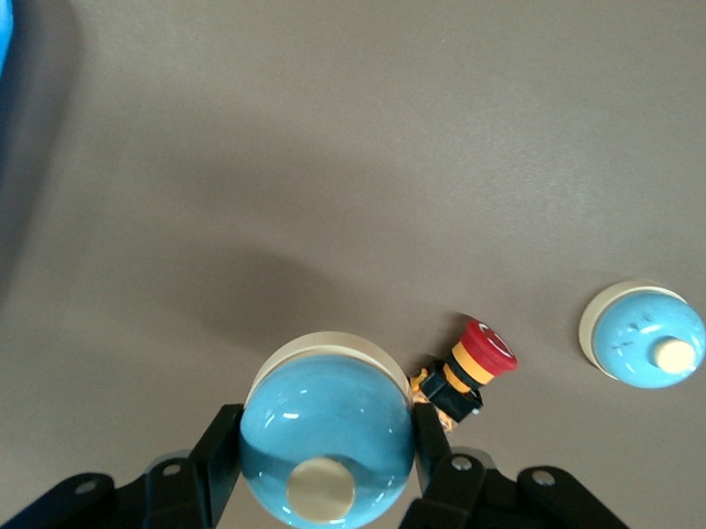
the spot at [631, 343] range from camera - 23.6 cm.
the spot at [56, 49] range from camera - 24.5 cm.
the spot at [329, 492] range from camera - 11.5 cm.
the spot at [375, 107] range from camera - 24.5 cm.
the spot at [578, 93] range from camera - 23.8 cm.
